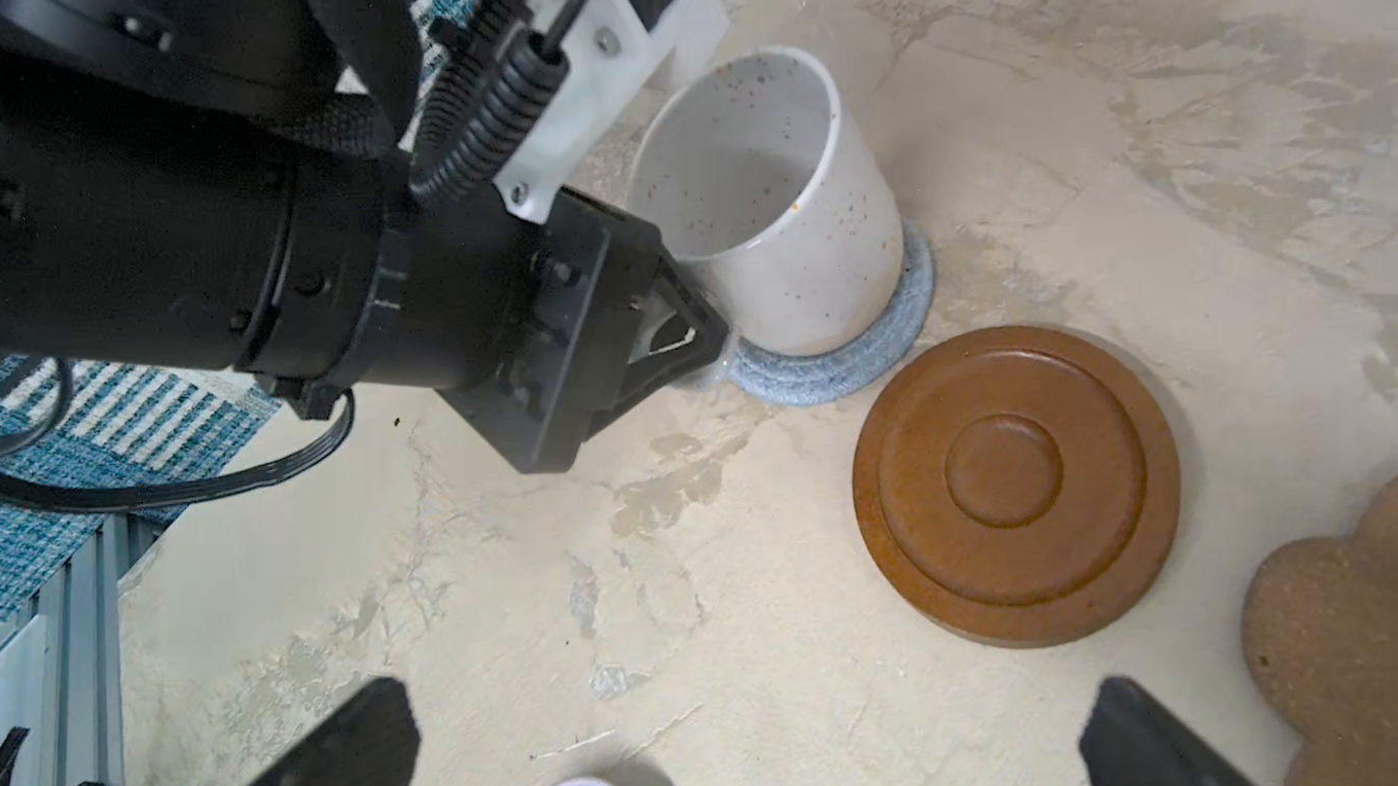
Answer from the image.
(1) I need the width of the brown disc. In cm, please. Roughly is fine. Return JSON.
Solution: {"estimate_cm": 11}
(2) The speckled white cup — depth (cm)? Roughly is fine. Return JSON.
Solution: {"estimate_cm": 25}
